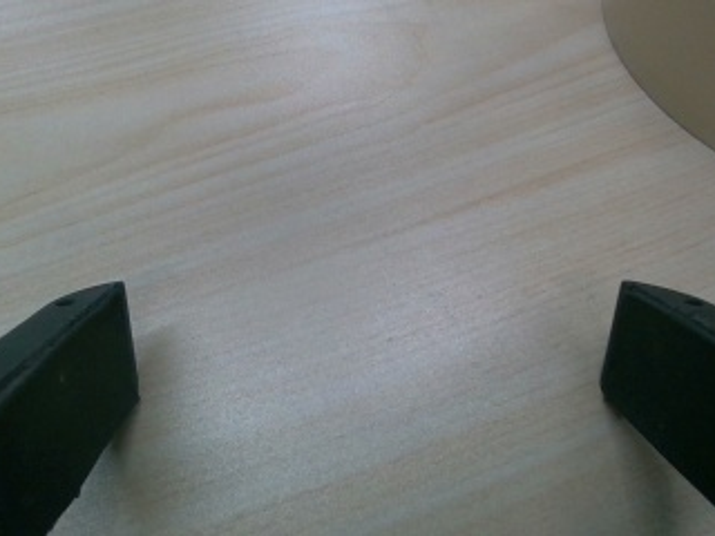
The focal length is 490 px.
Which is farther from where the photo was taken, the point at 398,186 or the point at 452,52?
the point at 452,52

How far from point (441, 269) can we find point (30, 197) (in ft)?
0.37

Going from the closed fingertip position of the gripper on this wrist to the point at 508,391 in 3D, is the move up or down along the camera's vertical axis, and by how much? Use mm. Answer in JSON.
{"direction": "down", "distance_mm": 21}

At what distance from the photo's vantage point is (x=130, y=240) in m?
0.12

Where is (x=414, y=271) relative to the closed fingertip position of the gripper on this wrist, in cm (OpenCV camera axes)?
(1.4, -0.7, 1.2)

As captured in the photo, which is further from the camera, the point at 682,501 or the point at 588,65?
the point at 588,65

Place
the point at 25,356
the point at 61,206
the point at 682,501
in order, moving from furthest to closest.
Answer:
the point at 61,206, the point at 682,501, the point at 25,356

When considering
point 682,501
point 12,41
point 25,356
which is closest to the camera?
point 25,356

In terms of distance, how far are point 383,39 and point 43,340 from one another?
0.14 meters

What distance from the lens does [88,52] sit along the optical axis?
0.15 meters

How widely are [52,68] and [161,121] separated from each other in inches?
1.69

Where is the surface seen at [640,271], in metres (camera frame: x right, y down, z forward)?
(0.074, 0.001, 0.133)

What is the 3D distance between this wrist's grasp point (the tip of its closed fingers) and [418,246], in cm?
2.5

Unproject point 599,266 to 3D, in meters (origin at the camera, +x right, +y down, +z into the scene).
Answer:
(0.063, 0.000, 0.132)

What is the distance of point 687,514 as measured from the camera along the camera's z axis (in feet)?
0.31

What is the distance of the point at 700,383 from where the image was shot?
76 millimetres

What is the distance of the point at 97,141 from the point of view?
0.13 meters

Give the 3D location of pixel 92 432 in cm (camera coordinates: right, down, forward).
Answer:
(-4.2, 2.6, 7.3)

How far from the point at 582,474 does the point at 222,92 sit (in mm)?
138

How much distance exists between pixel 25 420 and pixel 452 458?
84 millimetres

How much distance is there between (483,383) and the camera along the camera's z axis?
11.6cm

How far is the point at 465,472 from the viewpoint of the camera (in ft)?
0.35

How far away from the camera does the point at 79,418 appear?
69mm

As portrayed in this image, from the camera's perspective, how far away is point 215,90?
0.476ft

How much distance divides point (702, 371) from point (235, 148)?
0.12 m

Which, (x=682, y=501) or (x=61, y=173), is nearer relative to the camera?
(x=682, y=501)

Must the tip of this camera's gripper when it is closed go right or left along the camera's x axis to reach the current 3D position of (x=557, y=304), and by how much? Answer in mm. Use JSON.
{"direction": "right", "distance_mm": 50}
